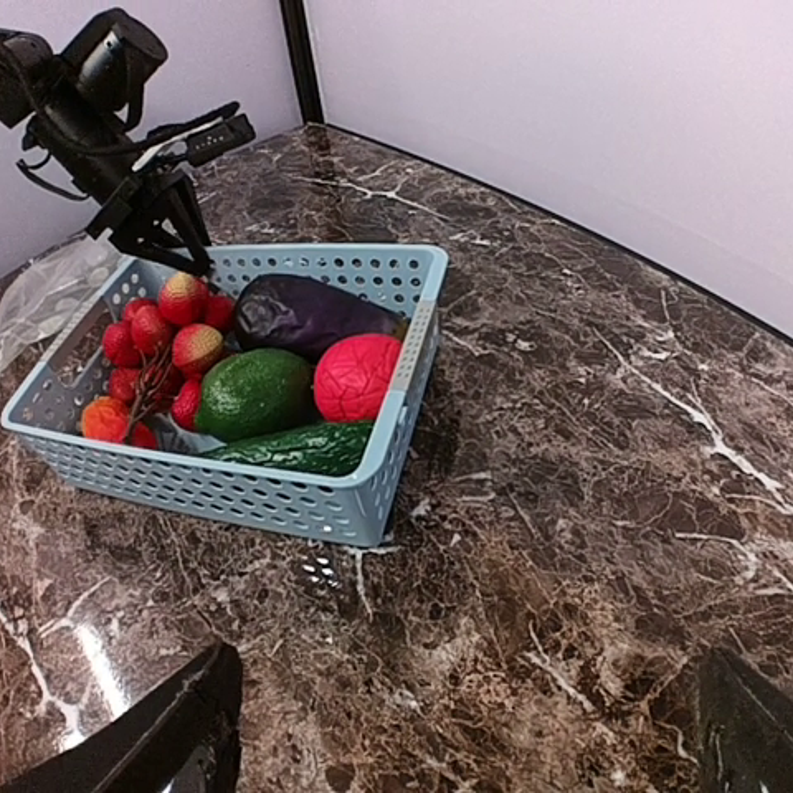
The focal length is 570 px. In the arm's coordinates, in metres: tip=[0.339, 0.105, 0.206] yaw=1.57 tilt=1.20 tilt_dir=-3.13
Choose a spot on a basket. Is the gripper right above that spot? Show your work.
Basket: at (395, 276)
Going straight down, the gripper lands at: (484, 776)
Offset right in the picture ~ -0.058 m
Offset up in the picture ~ 0.322 m
Picture right, in the arm's axes = (cos(yaw), sin(yaw)) = (cos(1.57), sin(1.57)) = (0.001, 1.000)
Picture up, in the arm's axes = (-sin(yaw), cos(yaw)) = (-1.000, 0.001)
Move = offset right * picture right + offset up * picture up = -0.058 * (0.001, 1.000) + 0.322 * (-1.000, 0.001) = (-0.322, -0.058) m
Goal = tip + move = (0.339, 0.105) + (-0.322, -0.058) = (0.017, 0.047) m
Length of the move = sqrt((-0.322)**2 + (-0.058)**2) = 0.327 m
Lined up (within 0.02 m)? 0.327 >= 0.02, so no
